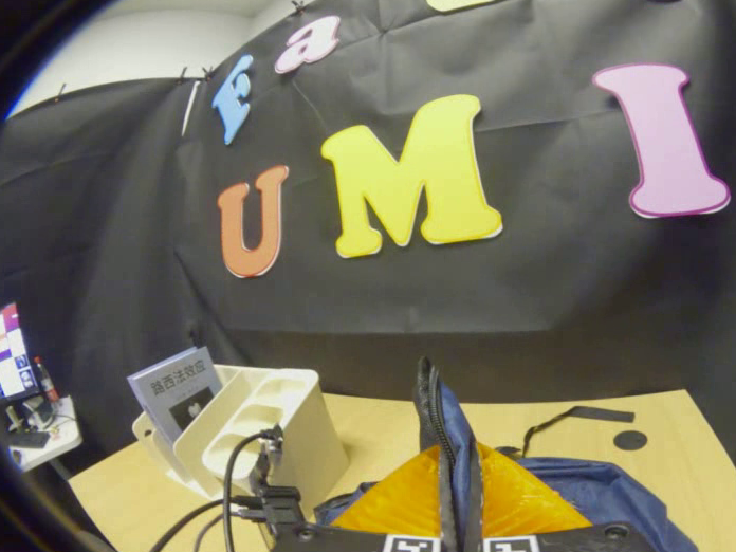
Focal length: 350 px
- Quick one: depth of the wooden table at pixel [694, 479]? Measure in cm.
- ~21.6 cm
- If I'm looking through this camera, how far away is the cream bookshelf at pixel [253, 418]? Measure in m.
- ~0.451 m
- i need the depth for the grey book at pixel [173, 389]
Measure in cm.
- ~40.8 cm
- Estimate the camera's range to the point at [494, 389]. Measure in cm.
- ~59.5 cm
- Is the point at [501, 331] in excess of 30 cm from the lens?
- Yep
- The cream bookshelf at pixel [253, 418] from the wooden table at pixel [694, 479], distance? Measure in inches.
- ~24.9 in
